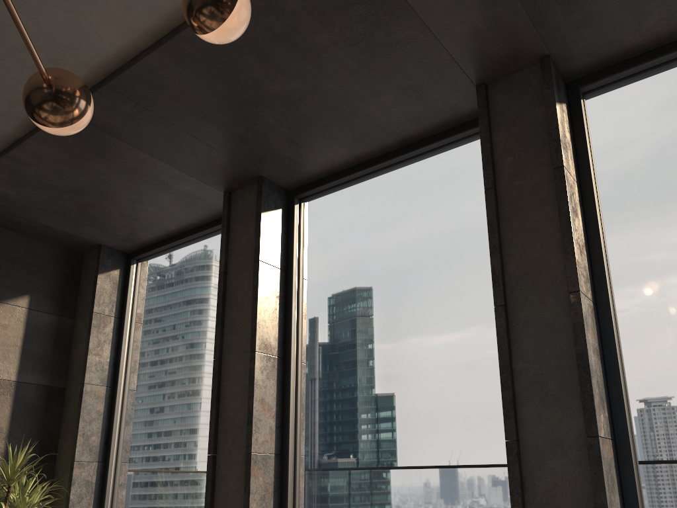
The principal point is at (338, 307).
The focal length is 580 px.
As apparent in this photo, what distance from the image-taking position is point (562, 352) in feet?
8.12

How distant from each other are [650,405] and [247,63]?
2.42 m

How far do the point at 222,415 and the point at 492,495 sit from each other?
1.71 meters

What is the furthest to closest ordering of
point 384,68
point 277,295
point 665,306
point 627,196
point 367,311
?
point 277,295, point 367,311, point 384,68, point 627,196, point 665,306

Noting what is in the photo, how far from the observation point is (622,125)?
9.25 ft

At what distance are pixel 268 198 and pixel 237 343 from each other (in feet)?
3.29

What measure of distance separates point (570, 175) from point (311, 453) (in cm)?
209

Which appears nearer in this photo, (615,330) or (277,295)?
(615,330)

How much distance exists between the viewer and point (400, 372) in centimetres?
325

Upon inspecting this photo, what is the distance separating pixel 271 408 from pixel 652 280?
219 centimetres

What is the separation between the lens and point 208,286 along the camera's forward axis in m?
4.47

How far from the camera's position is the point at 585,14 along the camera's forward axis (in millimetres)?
2579

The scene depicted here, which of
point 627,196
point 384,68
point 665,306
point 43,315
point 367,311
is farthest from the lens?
point 43,315

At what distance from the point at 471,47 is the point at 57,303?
3907 mm

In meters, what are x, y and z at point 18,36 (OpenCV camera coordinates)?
(-1.52, -1.28, 2.76)

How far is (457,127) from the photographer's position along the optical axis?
335 centimetres

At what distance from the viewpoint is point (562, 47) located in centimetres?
277

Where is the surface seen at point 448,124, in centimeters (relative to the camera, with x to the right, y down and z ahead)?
(63, -105, 336)

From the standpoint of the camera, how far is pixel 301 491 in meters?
3.48

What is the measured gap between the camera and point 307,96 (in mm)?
3119

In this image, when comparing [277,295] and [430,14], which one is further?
[277,295]

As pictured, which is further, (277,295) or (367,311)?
(277,295)

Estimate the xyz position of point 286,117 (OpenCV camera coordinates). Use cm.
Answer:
(-29, -107, 329)
